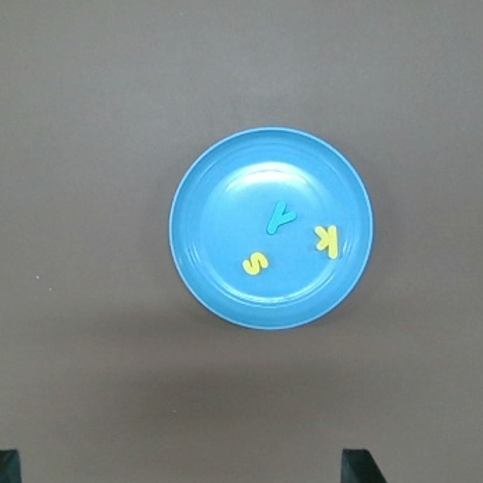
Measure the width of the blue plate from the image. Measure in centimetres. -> approximately 19.7cm
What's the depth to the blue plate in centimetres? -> approximately 54.1cm
